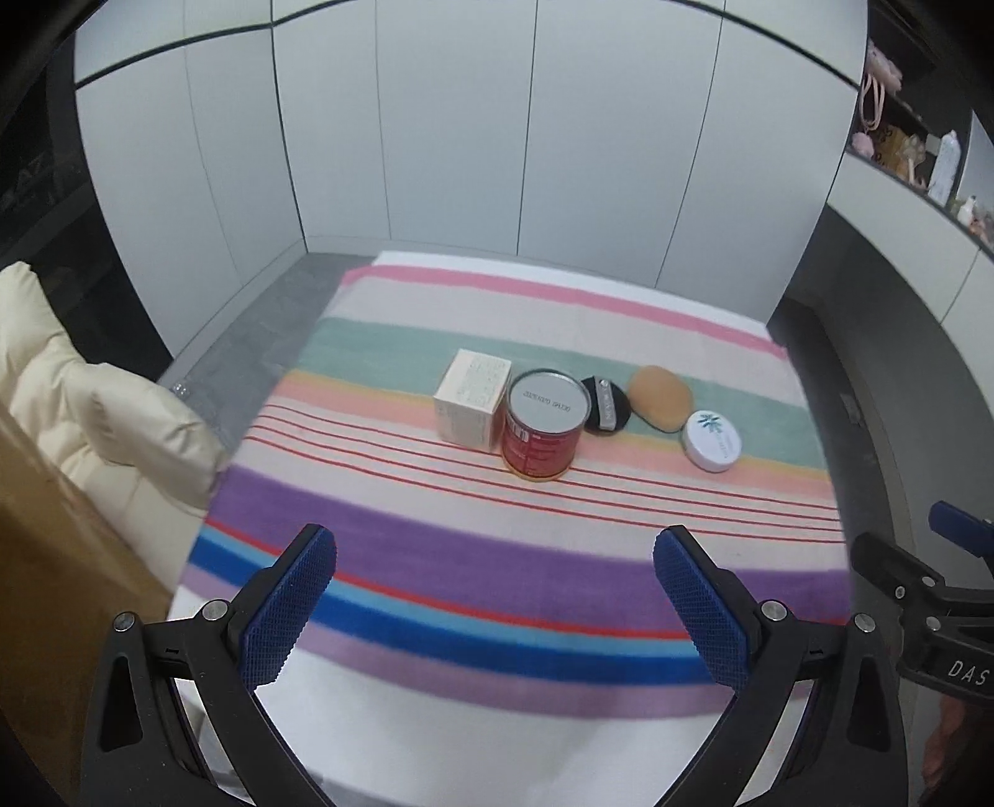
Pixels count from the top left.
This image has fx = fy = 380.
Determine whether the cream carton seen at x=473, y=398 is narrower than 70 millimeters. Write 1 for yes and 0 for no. 1
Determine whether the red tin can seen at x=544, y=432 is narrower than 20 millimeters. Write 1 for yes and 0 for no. 0
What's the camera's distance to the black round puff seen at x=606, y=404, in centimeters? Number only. 30
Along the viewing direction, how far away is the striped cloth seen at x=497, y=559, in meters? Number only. 0.24
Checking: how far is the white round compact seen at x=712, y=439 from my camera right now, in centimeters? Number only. 28
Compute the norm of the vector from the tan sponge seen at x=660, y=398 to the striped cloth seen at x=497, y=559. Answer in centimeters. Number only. 19
